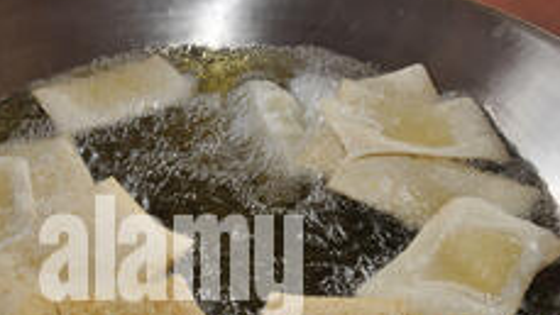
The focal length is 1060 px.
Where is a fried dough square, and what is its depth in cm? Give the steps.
Position in the image: (426, 186)
Opposite edges: (328, 179), (539, 196)
Size in pixels = sqrt((539 - 328)**2 + (196 - 179)**2) = 212 px
Real size ~ 16.0 cm
Depth = focal length * real size / size in pixels = 1060 * 16.0 / 212 = 80.0 cm
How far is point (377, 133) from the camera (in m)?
0.834
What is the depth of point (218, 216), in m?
0.797
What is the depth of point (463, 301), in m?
0.715
